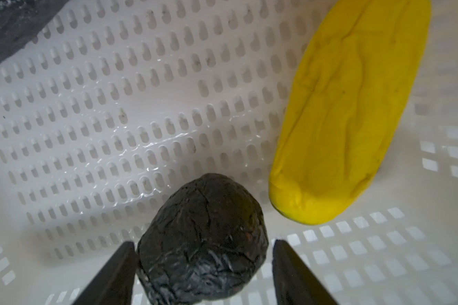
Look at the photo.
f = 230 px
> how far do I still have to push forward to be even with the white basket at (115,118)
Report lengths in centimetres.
About 8.0 centimetres.
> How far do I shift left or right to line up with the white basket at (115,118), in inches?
2.3 inches left.
